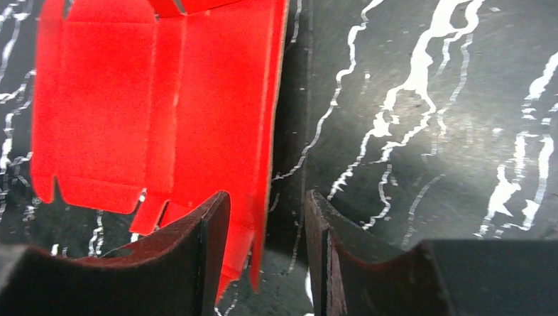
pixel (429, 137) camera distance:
15.5 cm
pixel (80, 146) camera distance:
23.8 cm
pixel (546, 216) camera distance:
13.8 cm
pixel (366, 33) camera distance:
16.5 cm
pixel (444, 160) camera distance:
15.3 cm
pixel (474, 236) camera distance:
14.8 cm
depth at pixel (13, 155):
27.8 cm
